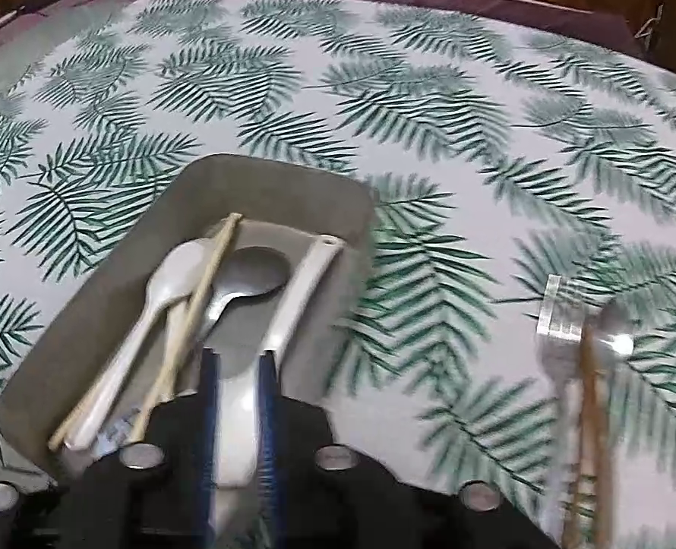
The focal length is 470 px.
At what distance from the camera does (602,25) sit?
0.915 m

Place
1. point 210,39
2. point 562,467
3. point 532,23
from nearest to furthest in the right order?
point 562,467 < point 210,39 < point 532,23

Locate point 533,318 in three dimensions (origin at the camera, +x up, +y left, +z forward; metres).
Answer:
(-0.027, -0.119, 0.264)

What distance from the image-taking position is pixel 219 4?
0.658m

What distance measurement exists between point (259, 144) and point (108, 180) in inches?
5.19

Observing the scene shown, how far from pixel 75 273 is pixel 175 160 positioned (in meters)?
0.134

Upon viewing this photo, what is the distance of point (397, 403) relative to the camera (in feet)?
0.760

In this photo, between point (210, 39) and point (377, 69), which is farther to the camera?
point (210, 39)

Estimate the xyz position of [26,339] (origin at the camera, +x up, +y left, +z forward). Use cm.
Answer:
(-4.5, 19.5, 24.9)

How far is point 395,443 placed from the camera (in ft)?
0.713

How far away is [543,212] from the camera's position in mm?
321

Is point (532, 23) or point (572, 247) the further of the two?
point (532, 23)

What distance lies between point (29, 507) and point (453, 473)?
19.0 cm

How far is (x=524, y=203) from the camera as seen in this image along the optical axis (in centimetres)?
32.7

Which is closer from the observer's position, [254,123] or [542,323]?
[542,323]

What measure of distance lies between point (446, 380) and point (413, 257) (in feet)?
0.286

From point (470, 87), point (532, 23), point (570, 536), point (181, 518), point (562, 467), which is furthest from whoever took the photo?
point (532, 23)

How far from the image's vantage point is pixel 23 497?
0.060m

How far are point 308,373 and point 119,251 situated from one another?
0.392 ft

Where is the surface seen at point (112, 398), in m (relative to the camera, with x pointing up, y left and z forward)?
(-0.067, 0.116, 0.220)

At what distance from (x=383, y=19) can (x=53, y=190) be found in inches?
18.87

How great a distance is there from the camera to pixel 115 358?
0.231 m

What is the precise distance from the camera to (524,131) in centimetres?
39.0
